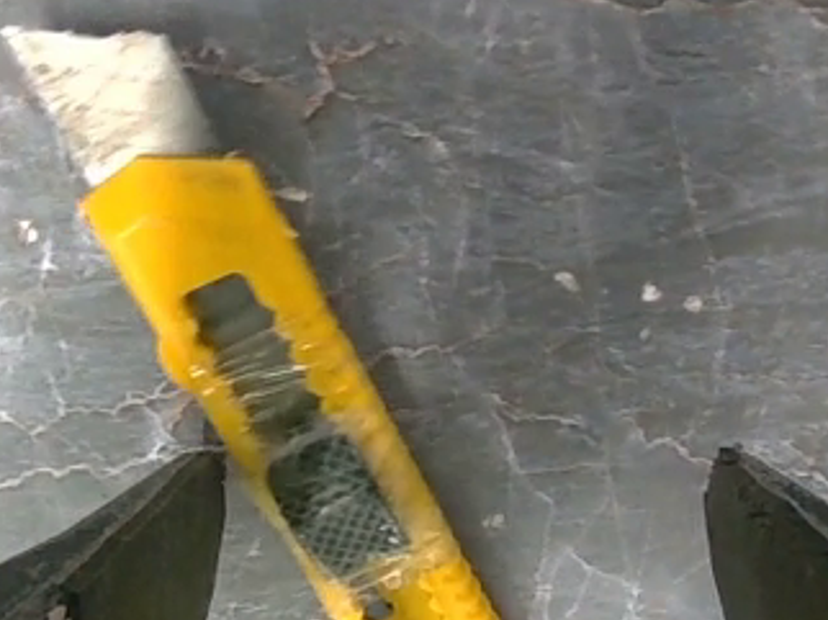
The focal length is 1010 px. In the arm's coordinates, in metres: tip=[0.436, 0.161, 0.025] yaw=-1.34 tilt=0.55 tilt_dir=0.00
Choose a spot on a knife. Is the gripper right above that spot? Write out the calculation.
Knife: pixel (315, 482)
Going straight down, the gripper lands at: (452, 449)
Gap right in the image ≈ -0.021 m
Gap up in the image ≈ 0.002 m
Image right, in the arm's axes = (cos(yaw), sin(yaw)) = (cos(-1.34), sin(-1.34)) = (0.229, -0.973)
Image up, in the arm's axes = (-sin(yaw), cos(yaw)) = (0.973, 0.229)
Move = gap right * image right + gap up * image up = -0.021 * (0.229, -0.973) + 0.002 * (0.973, 0.229) = (-0.003, 0.021) m
Target = tip + move = (0.436, 0.161) + (-0.003, 0.021) = (0.433, 0.182) m
Length of the move = sqrt((-0.003)^2 + 0.021^2) = 0.021 m
Lined up (within 0.02 m)? 0.021 >= 0.02, so no
